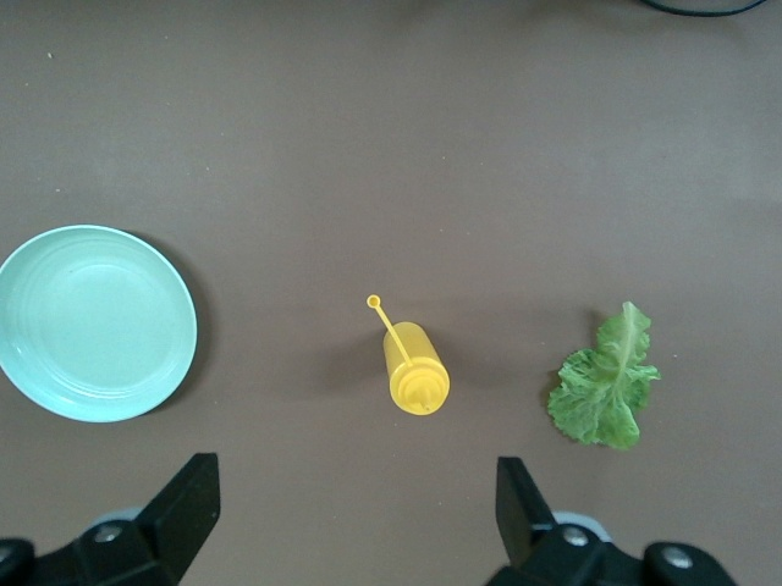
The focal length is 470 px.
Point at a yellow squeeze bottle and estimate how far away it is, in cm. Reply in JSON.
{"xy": [416, 372], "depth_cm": 36.2}
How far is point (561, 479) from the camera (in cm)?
54.7
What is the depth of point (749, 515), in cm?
56.9
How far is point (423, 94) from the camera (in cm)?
47.4
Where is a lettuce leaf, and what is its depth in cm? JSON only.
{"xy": [609, 385], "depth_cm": 50.9}
